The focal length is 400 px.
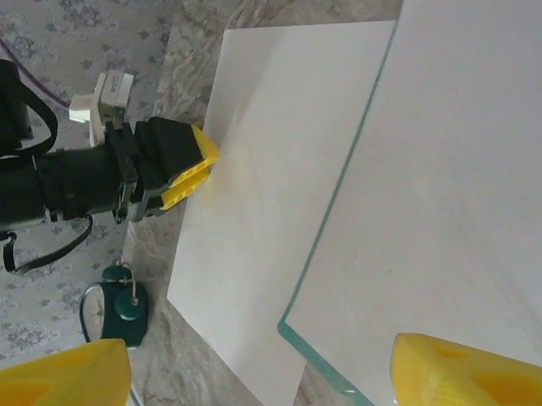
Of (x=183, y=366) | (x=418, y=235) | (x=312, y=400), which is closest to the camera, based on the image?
(x=418, y=235)

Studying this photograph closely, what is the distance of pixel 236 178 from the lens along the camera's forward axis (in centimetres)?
36.8

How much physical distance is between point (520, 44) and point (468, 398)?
196mm

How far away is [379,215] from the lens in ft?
0.83

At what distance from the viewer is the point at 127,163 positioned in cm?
30.1

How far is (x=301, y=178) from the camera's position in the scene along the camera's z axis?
12.05 inches

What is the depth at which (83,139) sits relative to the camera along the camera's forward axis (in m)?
0.53

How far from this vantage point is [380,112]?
257mm

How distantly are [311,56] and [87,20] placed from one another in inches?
13.06

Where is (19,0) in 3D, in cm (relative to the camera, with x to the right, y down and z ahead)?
(-28.3, -22.8, 43.4)

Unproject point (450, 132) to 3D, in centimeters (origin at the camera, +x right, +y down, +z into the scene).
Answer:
(9.9, -3.9, 22.2)

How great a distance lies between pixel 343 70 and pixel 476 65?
3.60 inches

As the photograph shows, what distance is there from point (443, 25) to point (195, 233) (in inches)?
11.41

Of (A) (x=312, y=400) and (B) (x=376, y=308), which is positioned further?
(A) (x=312, y=400)

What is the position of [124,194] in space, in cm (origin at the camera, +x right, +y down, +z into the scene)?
(-11.6, -0.6, 31.1)

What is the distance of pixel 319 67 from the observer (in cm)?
30.0

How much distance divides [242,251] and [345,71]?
0.17 metres

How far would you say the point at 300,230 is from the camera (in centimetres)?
30.2

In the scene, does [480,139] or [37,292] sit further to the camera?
[37,292]

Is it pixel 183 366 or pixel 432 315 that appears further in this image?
pixel 183 366

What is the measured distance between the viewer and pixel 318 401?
0.28 m

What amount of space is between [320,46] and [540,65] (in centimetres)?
15.1

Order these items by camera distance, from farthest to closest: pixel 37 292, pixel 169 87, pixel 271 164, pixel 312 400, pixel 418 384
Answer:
pixel 37 292 → pixel 169 87 → pixel 271 164 → pixel 312 400 → pixel 418 384
